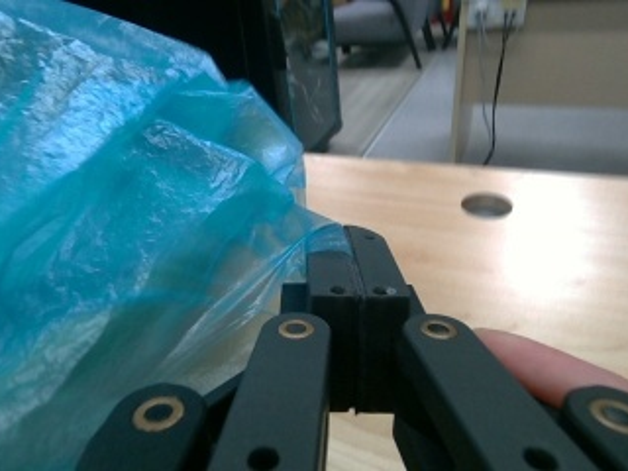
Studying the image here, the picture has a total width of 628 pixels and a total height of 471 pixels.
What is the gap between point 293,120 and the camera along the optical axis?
1782 millimetres

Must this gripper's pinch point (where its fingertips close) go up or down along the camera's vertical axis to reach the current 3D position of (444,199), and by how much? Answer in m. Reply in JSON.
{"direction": "up", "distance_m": 0.046}

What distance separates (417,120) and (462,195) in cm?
202.6

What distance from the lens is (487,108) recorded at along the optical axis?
1.661m

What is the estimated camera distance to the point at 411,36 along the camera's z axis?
3132mm

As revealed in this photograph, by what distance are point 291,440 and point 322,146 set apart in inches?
81.63

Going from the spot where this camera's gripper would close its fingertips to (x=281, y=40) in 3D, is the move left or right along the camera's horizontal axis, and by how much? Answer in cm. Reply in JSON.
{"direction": "left", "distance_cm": 12.1}

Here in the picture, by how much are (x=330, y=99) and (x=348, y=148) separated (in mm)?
261

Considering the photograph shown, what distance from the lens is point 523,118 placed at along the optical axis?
7.302ft

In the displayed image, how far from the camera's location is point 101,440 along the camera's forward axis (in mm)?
50

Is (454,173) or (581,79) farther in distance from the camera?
(581,79)

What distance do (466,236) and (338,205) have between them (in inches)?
5.59

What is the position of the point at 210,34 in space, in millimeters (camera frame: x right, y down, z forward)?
(-336, -656, 1377)

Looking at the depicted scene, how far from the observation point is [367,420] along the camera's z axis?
10.47 inches

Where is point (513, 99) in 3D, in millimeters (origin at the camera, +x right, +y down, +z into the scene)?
(692, -475, 1487)

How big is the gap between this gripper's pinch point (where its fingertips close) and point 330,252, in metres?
0.011

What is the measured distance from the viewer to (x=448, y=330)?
0.072 m

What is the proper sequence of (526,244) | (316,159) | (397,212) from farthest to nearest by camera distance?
1. (316,159)
2. (397,212)
3. (526,244)

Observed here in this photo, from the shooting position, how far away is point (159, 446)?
0.164 feet

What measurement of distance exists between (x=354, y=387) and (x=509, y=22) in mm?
1596

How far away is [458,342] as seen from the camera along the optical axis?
0.068 metres

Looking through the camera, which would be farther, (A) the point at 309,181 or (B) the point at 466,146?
(B) the point at 466,146

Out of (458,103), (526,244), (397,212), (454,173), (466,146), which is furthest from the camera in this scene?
(466,146)

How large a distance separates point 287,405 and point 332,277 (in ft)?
0.119

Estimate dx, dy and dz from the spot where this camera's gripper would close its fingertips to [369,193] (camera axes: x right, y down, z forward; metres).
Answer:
(0.057, -0.055, 0.378)

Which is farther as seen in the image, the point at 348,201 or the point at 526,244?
the point at 348,201

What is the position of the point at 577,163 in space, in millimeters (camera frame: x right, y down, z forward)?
(1110, -302, 1801)
